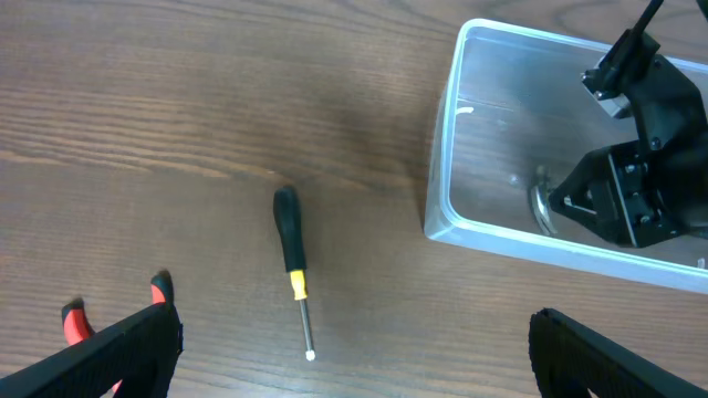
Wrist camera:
[INFO] the surface at column 129, row 337 depth (from camera) (cm): 7.6
[INFO] the surface at column 688, row 49 z distance from camera (cm): 44.0
[INFO] distance the surface at column 211, row 305 to the surface at column 375, row 253 (cm): 15.0
[INFO] true distance the surface at column 129, row 337 to the surface at column 688, row 49 (cm): 62.3
